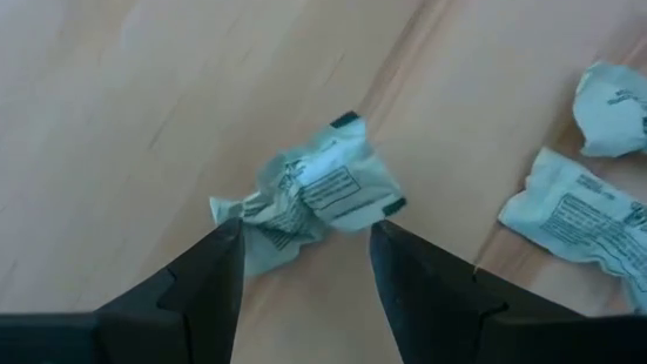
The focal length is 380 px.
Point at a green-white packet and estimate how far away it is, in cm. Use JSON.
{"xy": [327, 184], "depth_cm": 9.9}
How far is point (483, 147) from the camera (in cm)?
11.7
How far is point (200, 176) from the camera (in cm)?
11.4
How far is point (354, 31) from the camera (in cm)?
11.5
